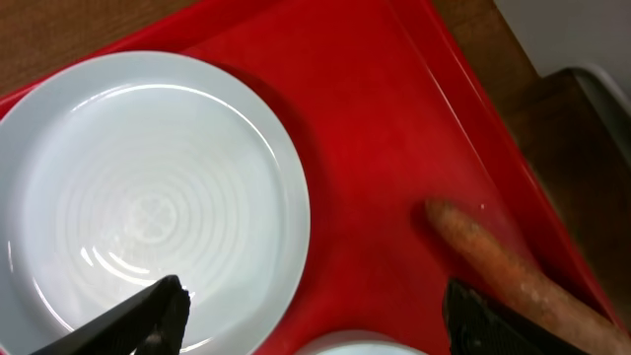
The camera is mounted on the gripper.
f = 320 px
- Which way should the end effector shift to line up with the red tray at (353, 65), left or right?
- Right
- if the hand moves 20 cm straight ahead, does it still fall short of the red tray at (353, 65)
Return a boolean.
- False
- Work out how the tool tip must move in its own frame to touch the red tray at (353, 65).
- Right: 2.4 cm, up: 4.8 cm and forward: 13.9 cm
